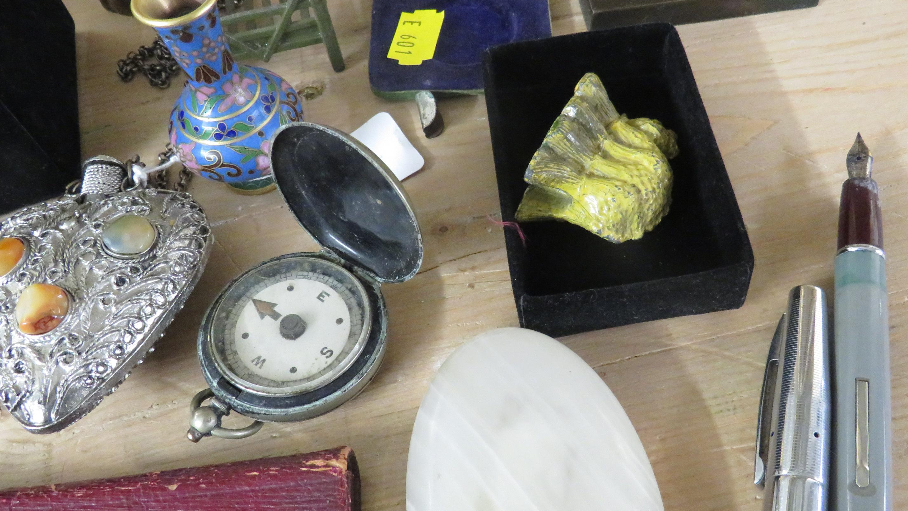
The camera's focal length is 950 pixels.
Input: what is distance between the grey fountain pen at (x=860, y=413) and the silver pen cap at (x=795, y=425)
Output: The Euclidean distance from the grey fountain pen at (x=860, y=413) to the silver pen cap at (x=795, y=425) measures 1.4 centimeters.
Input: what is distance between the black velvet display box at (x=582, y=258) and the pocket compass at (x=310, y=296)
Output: The Euclidean distance from the black velvet display box at (x=582, y=258) to the pocket compass at (x=310, y=296) measures 6.8 centimeters.
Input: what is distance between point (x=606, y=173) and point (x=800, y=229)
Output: The Euclidean distance from point (x=606, y=173) to point (x=800, y=229) measures 5.3 centimeters.
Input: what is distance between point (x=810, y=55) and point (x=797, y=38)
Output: The Euclidean distance from point (x=810, y=55) to point (x=797, y=38) measures 0.8 centimeters.
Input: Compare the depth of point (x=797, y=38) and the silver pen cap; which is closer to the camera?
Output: Depth-wise, of point (x=797, y=38) and the silver pen cap, the nearer is the silver pen cap.
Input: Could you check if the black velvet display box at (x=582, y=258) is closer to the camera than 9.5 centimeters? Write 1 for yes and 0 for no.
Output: 0
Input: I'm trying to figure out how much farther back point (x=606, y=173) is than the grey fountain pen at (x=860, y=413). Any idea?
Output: Point (x=606, y=173) is farther from the camera than the grey fountain pen at (x=860, y=413) by 3.1 centimeters.
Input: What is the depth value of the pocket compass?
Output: Along the camera's viewing axis, the pocket compass is 22.3 centimeters out.
